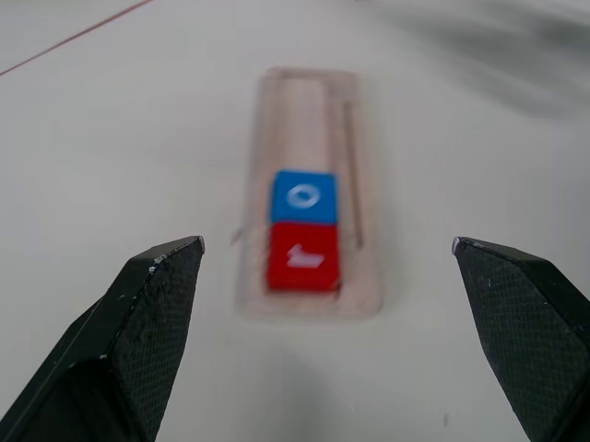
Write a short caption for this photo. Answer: Blue and red blocks in a pale tray
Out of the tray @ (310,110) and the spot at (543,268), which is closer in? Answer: the spot at (543,268)
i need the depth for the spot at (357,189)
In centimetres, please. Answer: 18.0 centimeters
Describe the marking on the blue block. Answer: a pale ring
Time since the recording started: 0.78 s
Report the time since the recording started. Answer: 0.78 s
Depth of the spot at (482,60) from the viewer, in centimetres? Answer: 25.2 centimeters
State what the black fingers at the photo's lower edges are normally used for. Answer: gripping objects
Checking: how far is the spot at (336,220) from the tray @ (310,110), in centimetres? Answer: 7.4 centimeters
